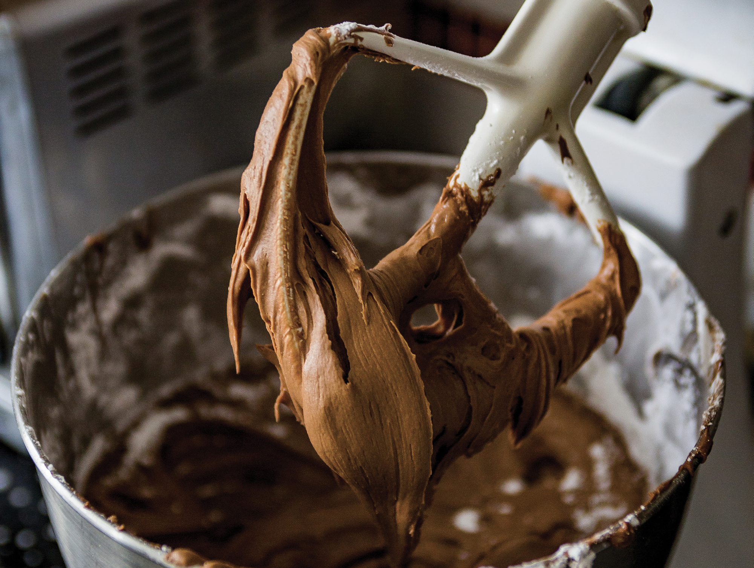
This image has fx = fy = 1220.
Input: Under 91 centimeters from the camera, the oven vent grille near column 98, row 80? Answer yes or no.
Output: yes
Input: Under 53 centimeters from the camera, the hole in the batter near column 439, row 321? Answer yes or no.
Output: yes
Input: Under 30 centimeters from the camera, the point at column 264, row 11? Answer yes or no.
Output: no
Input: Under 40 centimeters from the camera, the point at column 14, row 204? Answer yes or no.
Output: no
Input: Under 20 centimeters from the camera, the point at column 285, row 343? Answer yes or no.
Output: no
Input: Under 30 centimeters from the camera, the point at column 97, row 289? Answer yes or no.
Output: no
